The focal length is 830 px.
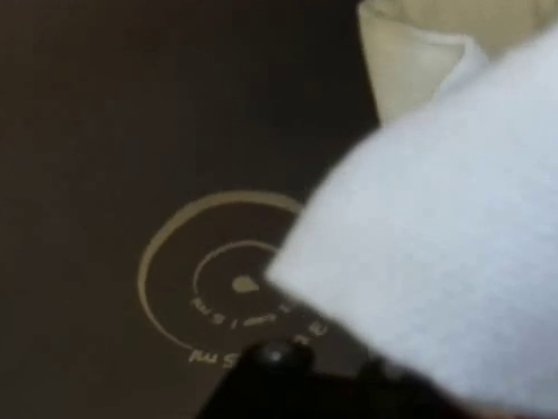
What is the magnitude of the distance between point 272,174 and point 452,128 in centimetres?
9.6

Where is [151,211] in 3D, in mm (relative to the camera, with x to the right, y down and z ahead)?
(-32, 1, 219)

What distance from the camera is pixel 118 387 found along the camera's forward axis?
9.81 inches

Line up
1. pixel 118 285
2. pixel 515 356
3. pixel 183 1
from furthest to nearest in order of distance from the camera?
pixel 118 285 > pixel 183 1 > pixel 515 356

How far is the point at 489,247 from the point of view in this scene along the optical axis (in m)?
0.115

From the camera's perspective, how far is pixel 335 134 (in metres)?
0.210

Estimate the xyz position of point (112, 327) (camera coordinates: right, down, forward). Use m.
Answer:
(-0.046, 0.033, 0.237)

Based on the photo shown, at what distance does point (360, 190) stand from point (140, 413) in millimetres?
150

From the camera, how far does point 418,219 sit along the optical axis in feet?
0.401

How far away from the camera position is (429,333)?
12.0 centimetres

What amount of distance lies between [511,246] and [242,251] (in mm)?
121

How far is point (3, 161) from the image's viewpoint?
8.23 inches

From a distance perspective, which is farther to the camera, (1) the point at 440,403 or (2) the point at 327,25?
(2) the point at 327,25

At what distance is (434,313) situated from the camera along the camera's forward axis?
0.391 feet

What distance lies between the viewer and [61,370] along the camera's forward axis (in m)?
0.244

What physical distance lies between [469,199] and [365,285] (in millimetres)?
22

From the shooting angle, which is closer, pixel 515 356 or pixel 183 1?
pixel 515 356

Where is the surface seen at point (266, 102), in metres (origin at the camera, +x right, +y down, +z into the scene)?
(-0.003, -0.026, 0.205)

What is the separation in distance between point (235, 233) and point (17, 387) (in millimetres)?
80

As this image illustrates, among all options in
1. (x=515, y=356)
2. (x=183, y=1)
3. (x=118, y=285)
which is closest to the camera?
(x=515, y=356)

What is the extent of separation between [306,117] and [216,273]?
0.053 m

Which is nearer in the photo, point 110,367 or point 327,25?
point 327,25

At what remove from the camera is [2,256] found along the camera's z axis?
22.3cm
